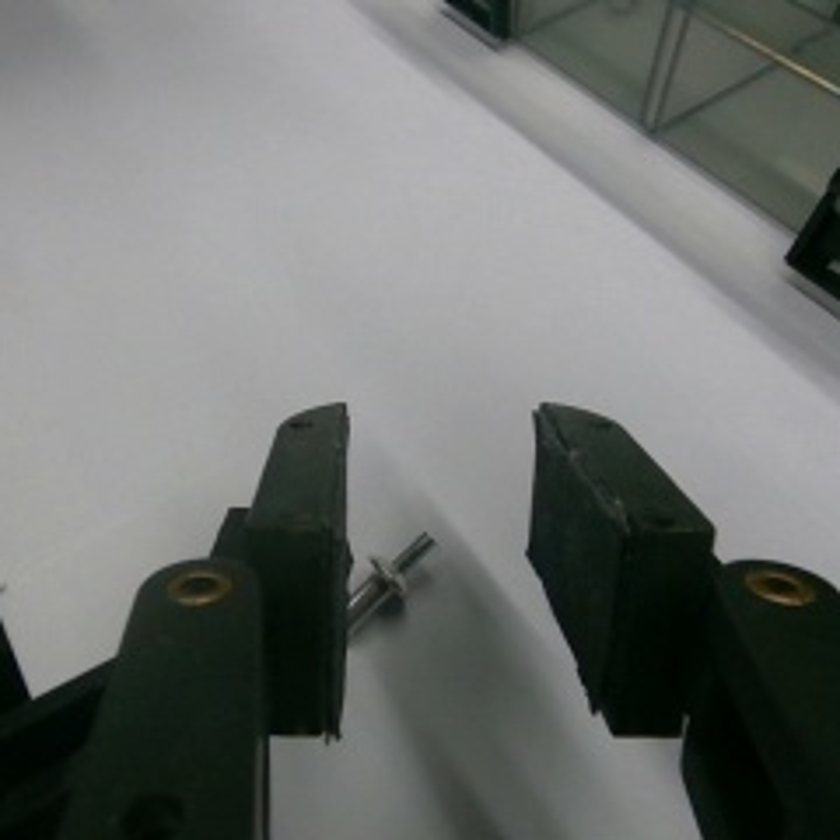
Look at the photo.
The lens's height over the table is 11.9 centimetres.
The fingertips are 1.8 centimetres off the table.
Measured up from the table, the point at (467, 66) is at 0.0 centimetres.
